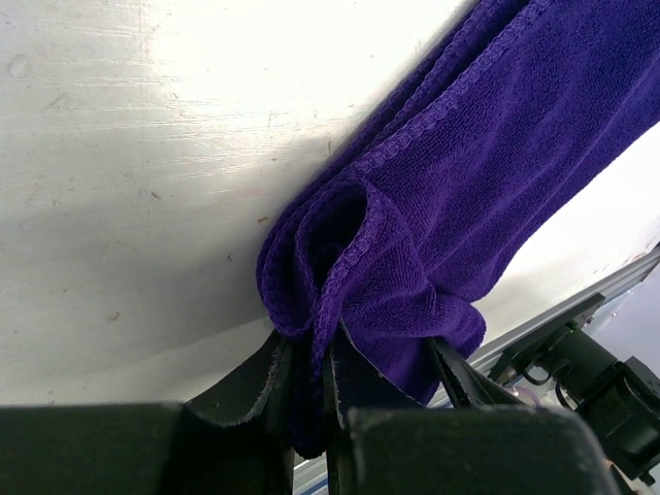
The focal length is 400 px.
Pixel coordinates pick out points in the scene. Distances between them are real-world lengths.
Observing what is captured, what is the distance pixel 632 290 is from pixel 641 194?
385mm

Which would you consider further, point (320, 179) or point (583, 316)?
point (583, 316)

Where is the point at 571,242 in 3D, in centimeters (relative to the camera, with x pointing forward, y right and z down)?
(31.7, 18.7, -0.6)

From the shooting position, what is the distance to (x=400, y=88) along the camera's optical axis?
0.12 metres

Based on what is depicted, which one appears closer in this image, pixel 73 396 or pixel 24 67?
pixel 24 67

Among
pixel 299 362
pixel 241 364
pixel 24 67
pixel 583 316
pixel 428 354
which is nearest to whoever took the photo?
pixel 24 67

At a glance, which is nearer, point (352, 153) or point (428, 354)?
point (352, 153)

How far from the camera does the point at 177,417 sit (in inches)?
1.66

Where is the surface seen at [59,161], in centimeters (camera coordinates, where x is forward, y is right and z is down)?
(8.1, -5.7, -1.8)

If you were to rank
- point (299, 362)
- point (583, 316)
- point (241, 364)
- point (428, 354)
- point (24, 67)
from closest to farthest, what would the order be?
point (24, 67)
point (241, 364)
point (299, 362)
point (428, 354)
point (583, 316)

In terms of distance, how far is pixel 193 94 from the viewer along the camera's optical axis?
8.8 cm

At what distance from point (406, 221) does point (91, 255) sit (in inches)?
3.84

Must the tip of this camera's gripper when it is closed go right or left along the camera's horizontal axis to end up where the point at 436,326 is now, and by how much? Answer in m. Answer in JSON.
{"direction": "right", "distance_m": 0.053}

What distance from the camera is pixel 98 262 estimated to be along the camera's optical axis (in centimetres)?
10.0

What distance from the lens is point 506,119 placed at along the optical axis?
0.14m

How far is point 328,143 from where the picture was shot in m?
0.12

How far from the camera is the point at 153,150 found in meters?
0.09

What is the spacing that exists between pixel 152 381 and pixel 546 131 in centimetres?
17.6

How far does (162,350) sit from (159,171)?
6.6cm

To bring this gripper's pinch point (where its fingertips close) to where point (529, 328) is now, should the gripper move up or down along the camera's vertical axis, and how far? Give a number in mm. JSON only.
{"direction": "down", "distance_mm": 56}

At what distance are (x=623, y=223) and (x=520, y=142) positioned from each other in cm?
29.0

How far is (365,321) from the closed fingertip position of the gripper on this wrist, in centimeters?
2.2

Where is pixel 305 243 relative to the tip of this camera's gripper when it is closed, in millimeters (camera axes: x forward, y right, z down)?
(-24, -1, -27)

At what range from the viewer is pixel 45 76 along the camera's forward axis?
0.235 ft

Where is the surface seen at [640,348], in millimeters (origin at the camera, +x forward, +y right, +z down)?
(661, 506, 162)

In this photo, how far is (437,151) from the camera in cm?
13.1

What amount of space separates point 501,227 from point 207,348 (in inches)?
5.48
